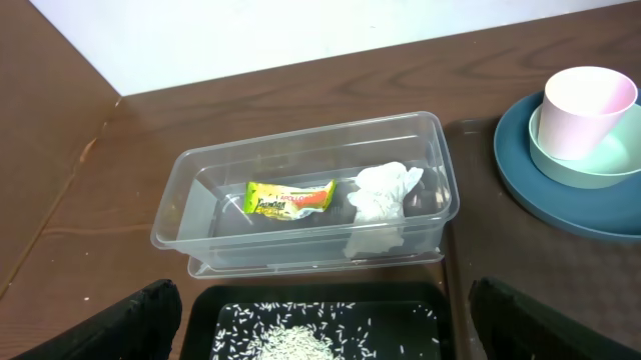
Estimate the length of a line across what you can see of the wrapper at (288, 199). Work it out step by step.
True size ~ 4.5 cm
Endpoints: (288, 186), (289, 219)
Apparent size = sqrt((289 - 288)**2 + (219 - 186)**2) = 33 px
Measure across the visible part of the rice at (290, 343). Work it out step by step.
True size ~ 9.0 cm
Endpoints: (250, 343), (332, 343)
Apparent size = 332 - 250 = 82 px
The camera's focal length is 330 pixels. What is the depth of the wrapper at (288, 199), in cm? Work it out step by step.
Depth = focal length * true size / apparent size = 330 * 4.5 / 33 = 45.0 cm
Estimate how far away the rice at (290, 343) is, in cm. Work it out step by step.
Depth = focal length * true size / apparent size = 330 * 9.0 / 82 = 36.2 cm
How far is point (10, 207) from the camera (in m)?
0.512
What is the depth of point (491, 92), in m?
0.479
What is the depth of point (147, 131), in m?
0.635
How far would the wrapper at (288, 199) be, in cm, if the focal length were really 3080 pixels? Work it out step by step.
Depth = focal length * true size / apparent size = 3080 * 4.5 / 33 = 420.0 cm
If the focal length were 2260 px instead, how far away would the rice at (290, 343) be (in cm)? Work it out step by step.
Depth = focal length * true size / apparent size = 2260 * 9.0 / 82 = 248.0 cm
